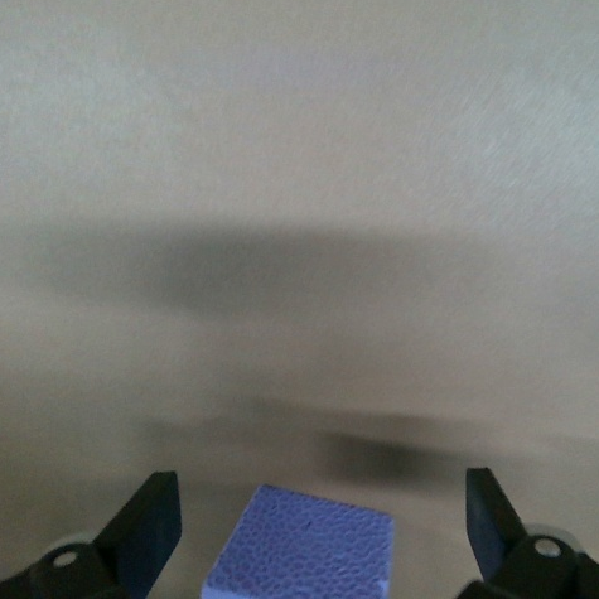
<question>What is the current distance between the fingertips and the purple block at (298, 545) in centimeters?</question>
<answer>Distance is 3.9 cm.</answer>
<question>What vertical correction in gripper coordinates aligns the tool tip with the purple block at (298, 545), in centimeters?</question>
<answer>Move 3.5 cm down.</answer>
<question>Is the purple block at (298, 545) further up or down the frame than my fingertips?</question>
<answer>The purple block at (298, 545) is further down in the frame.</answer>
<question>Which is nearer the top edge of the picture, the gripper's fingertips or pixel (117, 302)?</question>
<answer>Pixel (117, 302) is nearer the top of the picture than the gripper's fingertips.</answer>
